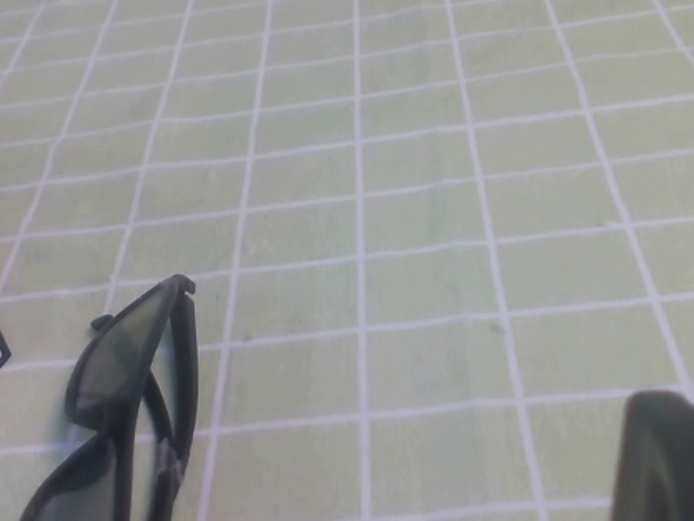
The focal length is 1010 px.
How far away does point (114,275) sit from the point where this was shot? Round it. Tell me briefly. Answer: 41 cm, roughly.
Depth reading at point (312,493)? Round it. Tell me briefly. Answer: Estimated at 31 cm.
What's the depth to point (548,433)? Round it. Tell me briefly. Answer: Maybe 31 cm.
